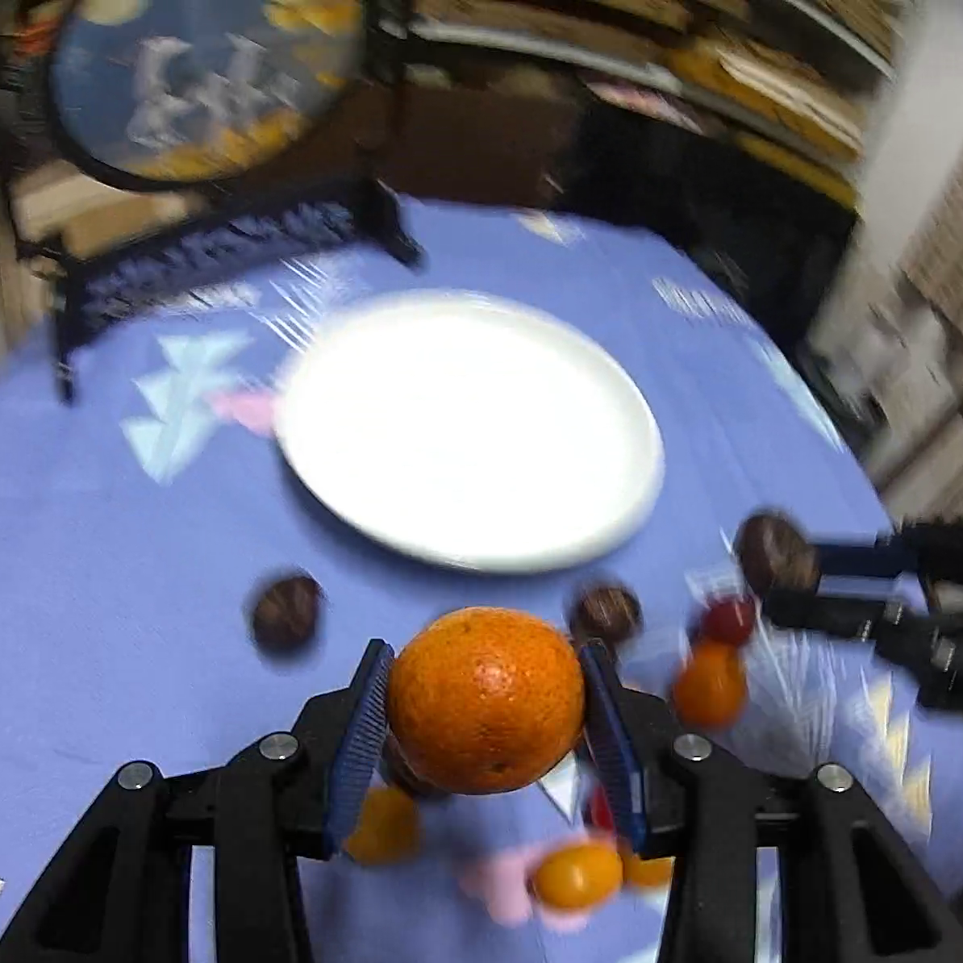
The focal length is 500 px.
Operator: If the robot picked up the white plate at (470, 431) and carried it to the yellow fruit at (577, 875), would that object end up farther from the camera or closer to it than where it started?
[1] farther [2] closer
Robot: 2
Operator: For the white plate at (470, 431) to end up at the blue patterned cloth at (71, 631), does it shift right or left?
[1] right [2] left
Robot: 2
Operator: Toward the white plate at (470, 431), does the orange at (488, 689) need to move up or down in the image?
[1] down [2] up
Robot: 2
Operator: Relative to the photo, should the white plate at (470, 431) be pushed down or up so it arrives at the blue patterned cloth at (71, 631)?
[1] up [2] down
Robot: 2
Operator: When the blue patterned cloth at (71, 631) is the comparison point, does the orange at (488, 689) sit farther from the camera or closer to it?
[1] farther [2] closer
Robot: 2
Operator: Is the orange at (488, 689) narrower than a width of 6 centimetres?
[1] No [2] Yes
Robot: 2
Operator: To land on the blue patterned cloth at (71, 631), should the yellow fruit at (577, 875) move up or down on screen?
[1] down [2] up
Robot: 2
